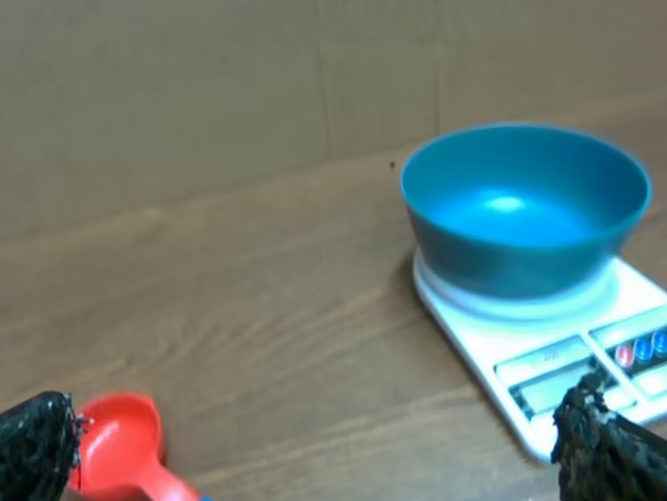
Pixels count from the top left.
Pixel 425,423 closer than 60 centimetres to the lens? -> yes
Tell me the distance from the camera to pixel 456,21. In cm, please. Just the number. -> 59.3
How far does pixel 5,493 lie from the point of view of this shot (cm)? Just the number. -> 7.7
Looking at this photo, would you say pixel 554,170 is nearer to the camera than pixel 232,117? -> yes
